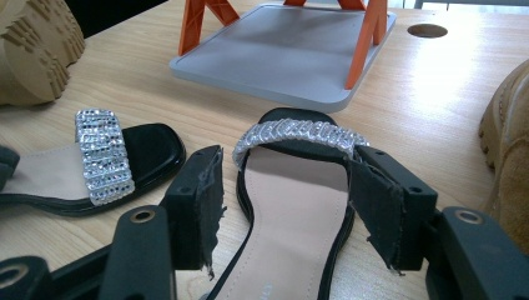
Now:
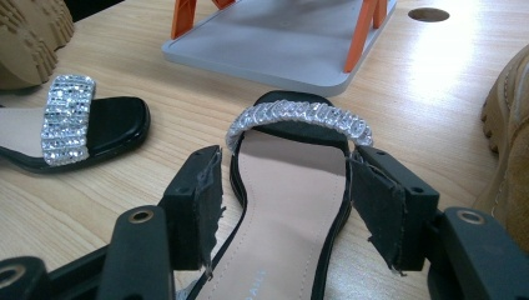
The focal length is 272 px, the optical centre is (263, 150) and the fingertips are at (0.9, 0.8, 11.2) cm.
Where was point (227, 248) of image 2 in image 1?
[236, 262]
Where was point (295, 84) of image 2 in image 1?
[298, 100]
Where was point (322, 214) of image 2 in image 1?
[325, 229]
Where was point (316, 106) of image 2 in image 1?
[319, 125]
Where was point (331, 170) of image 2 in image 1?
[333, 186]
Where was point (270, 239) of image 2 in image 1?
[276, 253]
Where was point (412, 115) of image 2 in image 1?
[412, 131]
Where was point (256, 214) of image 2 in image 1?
[262, 229]
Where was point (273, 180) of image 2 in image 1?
[278, 196]
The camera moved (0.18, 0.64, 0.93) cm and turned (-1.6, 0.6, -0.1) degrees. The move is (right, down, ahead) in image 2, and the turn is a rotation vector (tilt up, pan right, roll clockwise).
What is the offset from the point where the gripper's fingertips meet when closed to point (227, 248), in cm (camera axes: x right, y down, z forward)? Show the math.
Same point in image 1: (236, 262)
Lens distortion: small
Without the rotation = (236, 262) rotated by (1.6, -0.6, 0.1) degrees = (233, 253)
Disparity in x = 233 - 227 = 6 px, too small to triangulate
Depth by eye: about 13.9 cm
Right of the camera = (x - centre x) * depth / focal length = (227 - 263) * 13.9 / 272 = -1.8 cm
Down from the camera = (y - centre y) * depth / focal length = (248 - 150) * 13.9 / 272 = 5.0 cm
From the fingertips = (right, down, depth) - fingertips = (-1.8, 5.0, 13.9) - (0.9, 0.8, 11.2) = (-2.7, 4.2, 2.7) cm
Between the fingers? no
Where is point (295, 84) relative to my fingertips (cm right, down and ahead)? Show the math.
Same point in image 1: (298, 100)
Lens distortion: small
Without the rotation = (298, 100) rotated by (1.6, -0.6, 0.1) degrees = (295, 92)
Disparity in y = 92 - 84 = 8 px, too small to triangulate
Depth by eye: about 26.7 cm
Right of the camera = (x - centre x) * depth / focal length = (295 - 263) * 26.7 / 272 = 3.1 cm
Down from the camera = (y - centre y) * depth / focal length = (84 - 150) * 26.7 / 272 = -6.5 cm
From the fingertips = (right, down, depth) - fingertips = (3.1, -6.5, 26.7) - (0.9, 0.8, 11.2) = (2.2, -7.3, 15.5) cm
Between the fingers? no
